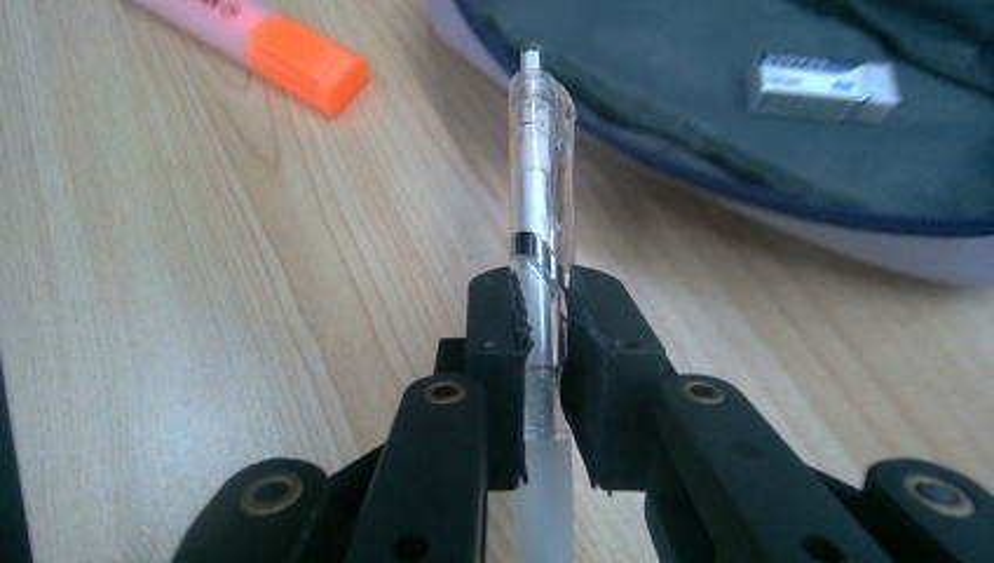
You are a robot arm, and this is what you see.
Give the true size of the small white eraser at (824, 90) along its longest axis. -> 46 millimetres
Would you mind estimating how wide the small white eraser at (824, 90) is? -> 20 millimetres
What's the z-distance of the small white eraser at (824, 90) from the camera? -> 163 millimetres
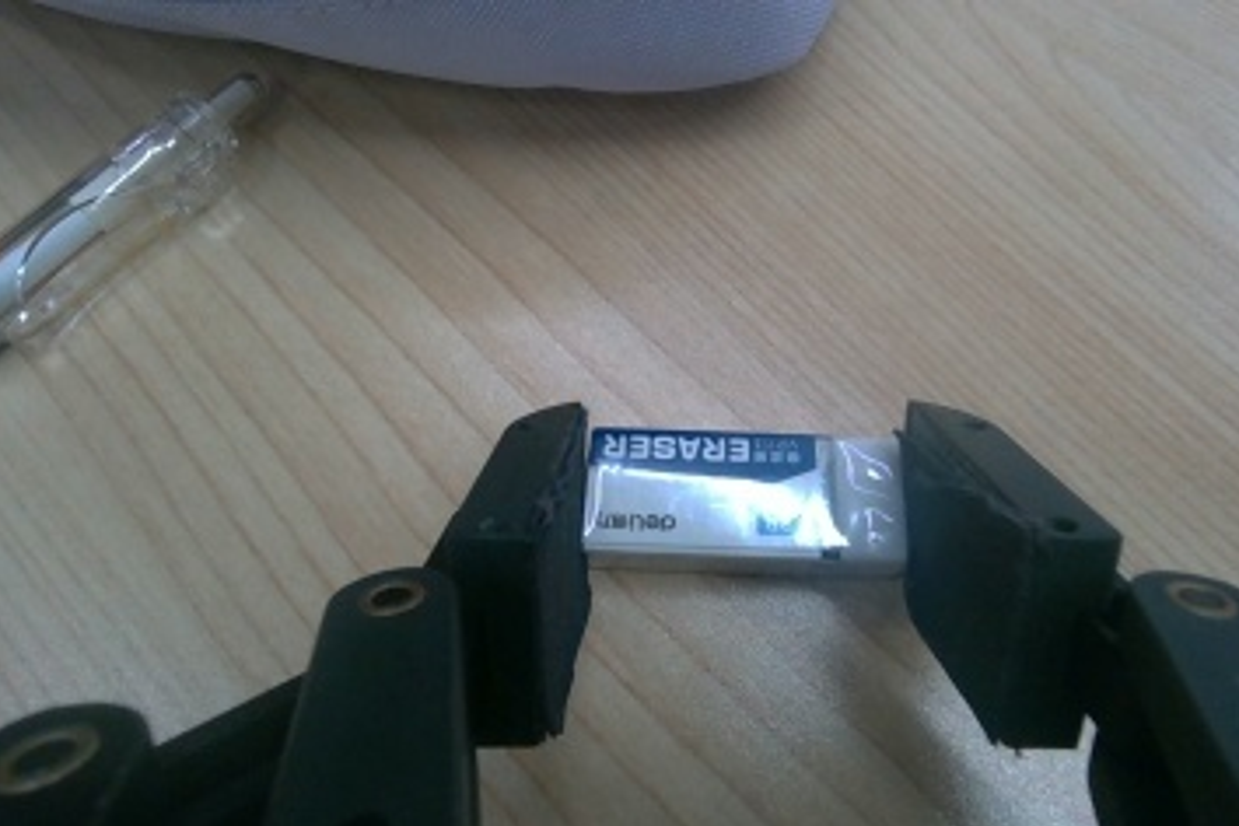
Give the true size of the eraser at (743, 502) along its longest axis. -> 36 millimetres
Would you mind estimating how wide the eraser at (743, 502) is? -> 16 millimetres
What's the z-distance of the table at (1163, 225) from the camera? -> 133 millimetres
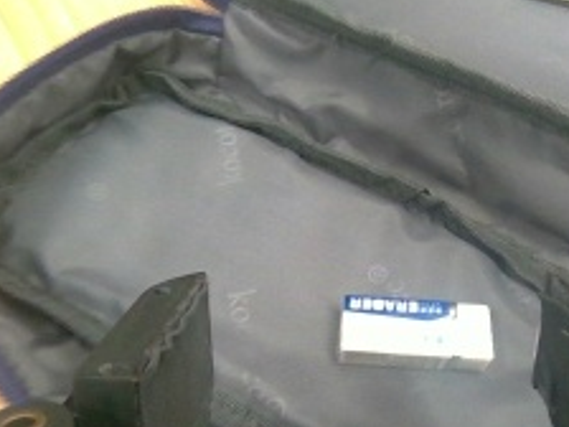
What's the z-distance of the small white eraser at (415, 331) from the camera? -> 157 millimetres
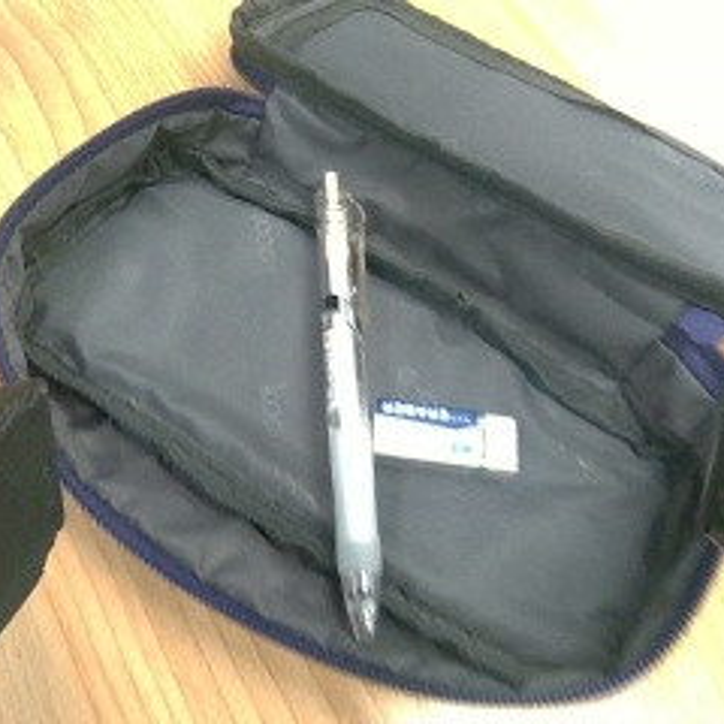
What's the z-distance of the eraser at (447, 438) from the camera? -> 191 millimetres
